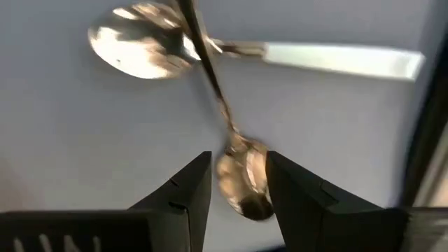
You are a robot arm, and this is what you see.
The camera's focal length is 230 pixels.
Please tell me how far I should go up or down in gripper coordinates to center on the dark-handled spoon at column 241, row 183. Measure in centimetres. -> It's 2.5 centimetres down in the gripper's frame.
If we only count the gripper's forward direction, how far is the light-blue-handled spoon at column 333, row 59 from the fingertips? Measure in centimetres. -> The light-blue-handled spoon at column 333, row 59: 2.5 centimetres.
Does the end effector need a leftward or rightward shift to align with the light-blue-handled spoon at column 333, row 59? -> Right, I think.
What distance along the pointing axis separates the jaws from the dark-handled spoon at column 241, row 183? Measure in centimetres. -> Around 2.0 centimetres forward.
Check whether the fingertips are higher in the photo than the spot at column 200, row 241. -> Yes.
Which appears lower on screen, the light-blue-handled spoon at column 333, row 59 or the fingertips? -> In the image, the fingertips appear lower than the light-blue-handled spoon at column 333, row 59.
